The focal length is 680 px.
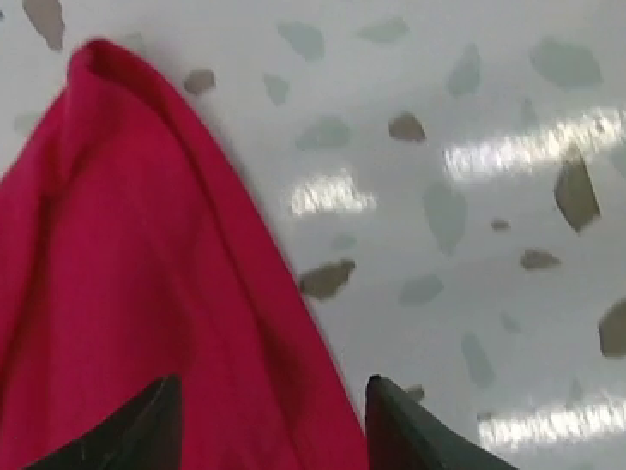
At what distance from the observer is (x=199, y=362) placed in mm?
215

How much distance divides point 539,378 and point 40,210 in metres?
0.165

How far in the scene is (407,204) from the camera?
0.211 metres

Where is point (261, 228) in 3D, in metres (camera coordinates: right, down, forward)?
(-0.016, -0.002, 0.213)

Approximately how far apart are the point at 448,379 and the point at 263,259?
0.070m

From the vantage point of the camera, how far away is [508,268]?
0.686ft

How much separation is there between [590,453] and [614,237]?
6.8 cm

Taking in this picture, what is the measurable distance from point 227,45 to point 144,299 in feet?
0.271

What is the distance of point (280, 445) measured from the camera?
8.51 inches

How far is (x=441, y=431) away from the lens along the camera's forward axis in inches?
4.32

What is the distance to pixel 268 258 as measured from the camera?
0.214 m

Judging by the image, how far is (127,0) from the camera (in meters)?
0.216

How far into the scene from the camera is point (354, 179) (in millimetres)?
212

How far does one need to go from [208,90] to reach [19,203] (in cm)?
7.0

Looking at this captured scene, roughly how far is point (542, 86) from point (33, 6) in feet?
0.524

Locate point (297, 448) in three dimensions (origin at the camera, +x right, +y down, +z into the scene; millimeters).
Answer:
(-5, 70, 216)

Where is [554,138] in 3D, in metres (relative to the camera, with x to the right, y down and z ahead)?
(0.070, -0.028, 0.205)

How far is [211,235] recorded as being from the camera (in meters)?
0.214
